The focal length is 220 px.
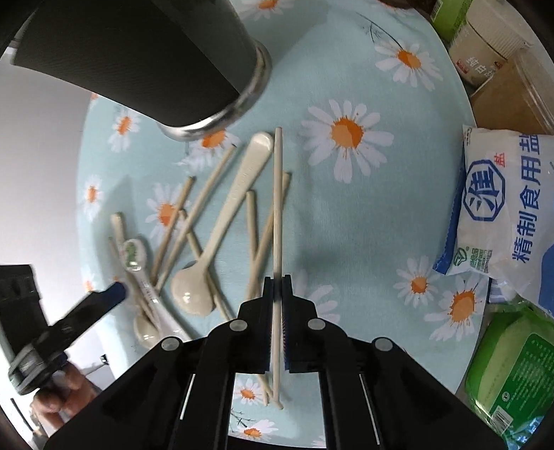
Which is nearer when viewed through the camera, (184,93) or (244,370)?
(244,370)

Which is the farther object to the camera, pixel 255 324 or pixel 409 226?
pixel 409 226

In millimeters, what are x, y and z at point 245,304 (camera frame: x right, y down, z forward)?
(-14, 35, 92)

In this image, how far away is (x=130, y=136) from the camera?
0.182 m

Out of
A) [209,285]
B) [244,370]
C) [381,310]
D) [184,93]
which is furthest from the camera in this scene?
[209,285]

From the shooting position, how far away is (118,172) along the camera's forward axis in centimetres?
18.7

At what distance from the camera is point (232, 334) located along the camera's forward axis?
0.070m

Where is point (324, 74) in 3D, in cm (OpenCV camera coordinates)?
(3.7, -11.6, 13.5)

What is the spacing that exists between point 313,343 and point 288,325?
0.039ft

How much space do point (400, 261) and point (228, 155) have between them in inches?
5.68

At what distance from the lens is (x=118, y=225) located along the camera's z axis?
18.7 centimetres

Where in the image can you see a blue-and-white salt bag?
[518, 207]

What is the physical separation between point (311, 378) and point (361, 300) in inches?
3.19

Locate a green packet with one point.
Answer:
[515, 366]

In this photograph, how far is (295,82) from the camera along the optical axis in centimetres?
14.1

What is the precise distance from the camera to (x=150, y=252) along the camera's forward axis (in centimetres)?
17.8

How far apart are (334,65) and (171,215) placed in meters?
0.182

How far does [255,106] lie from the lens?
0.149 m

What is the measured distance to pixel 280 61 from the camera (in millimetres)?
143
